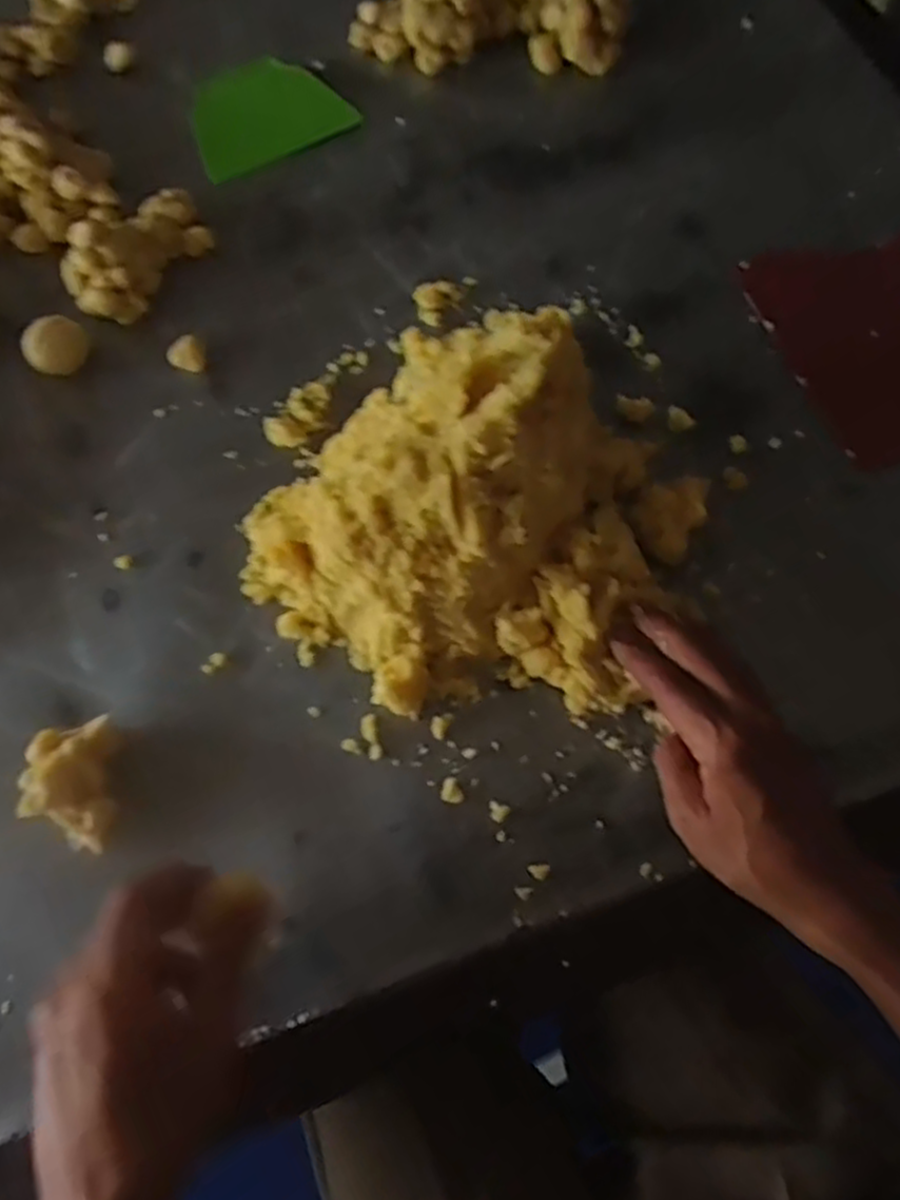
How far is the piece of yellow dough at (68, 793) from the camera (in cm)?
42.9
